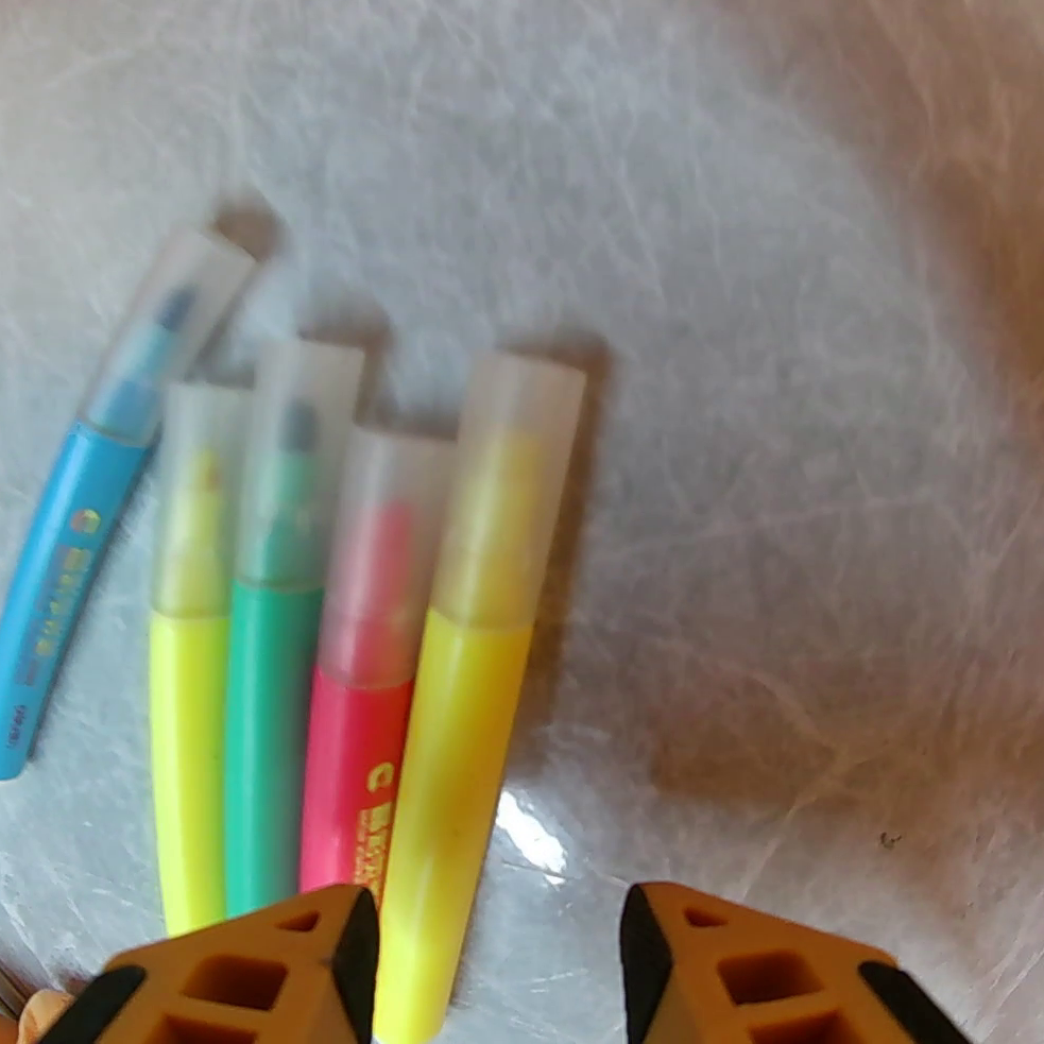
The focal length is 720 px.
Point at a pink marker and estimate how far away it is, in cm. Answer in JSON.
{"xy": [392, 509], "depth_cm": 9.9}
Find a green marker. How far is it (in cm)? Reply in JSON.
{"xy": [307, 381], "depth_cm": 10.2}
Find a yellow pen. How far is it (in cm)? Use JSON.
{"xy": [519, 418], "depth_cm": 9.5}
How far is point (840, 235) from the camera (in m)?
0.09
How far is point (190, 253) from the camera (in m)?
0.10
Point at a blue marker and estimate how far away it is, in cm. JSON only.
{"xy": [199, 275], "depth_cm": 10.1}
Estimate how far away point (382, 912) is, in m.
0.11
